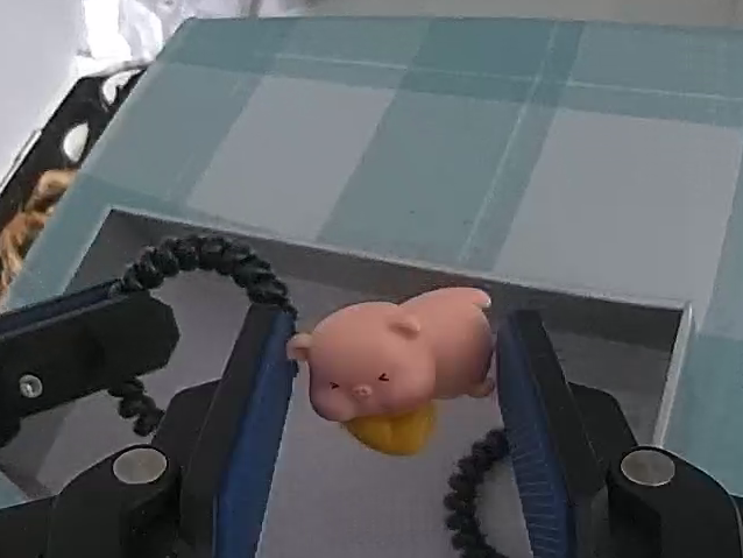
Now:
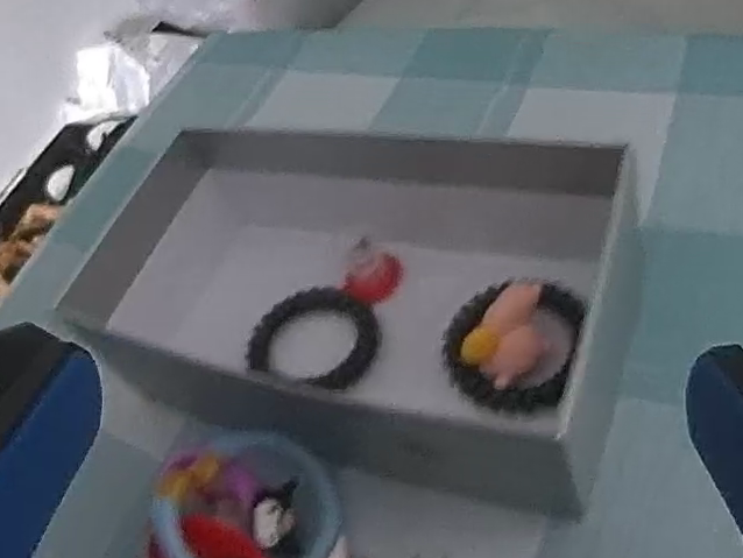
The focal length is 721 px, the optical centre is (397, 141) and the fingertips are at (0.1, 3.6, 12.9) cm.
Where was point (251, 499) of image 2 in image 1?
out of view
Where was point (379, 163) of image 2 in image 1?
[355, 274]
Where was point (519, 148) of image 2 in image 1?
[547, 297]
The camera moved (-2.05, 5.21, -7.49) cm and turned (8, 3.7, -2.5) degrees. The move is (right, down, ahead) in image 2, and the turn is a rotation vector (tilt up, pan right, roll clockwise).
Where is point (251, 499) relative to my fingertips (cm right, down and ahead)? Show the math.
Match in image 1: out of view, so can't triangulate
Estimated depth ≈ 19.4 cm
Right of the camera ≈ -4.4 cm
Down from the camera ≈ 10.7 cm
Offset = (right, down, depth) - fingertips = (-4.4, 10.7, 19.4) - (0.1, 3.6, 12.9) = (-4.5, 7.1, 6.5) cm
Would the fingertips close on that exact spot? no
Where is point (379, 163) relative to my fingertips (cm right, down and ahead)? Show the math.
Match in image 1: (355, 274)
Lens distortion: small
With the camera's turn undone = (355, 274) rotated by (-8, -3.7, 2.5) degrees = (297, 380)
Parallax in y = 380 - 163 = 217 px
Pixels from centre = 380 - 141 = 239 px
Depth = (focal length * move down - pixels from centre * move ahead) / parallax = (721 * 5.21 - 239 * (-7.49)) / 217 = (3756.41 - (-1790.11)) / 217 = 5546.52 / 217 = 25.6 cm
Right of the camera = (x - centre x) * depth / focal length = (379 - 397) * 25.6 / 721 = -0.6 cm
Down from the camera = (y - centre y) * depth / focal length = (163 - 141) * 25.6 / 721 = 0.8 cm
Offset = (right, down, depth) - fingertips = (-0.6, 0.8, 25.6) - (0.1, 3.6, 12.9) = (-0.7, -2.8, 12.7) cm
Would the fingertips close on that exact spot? no
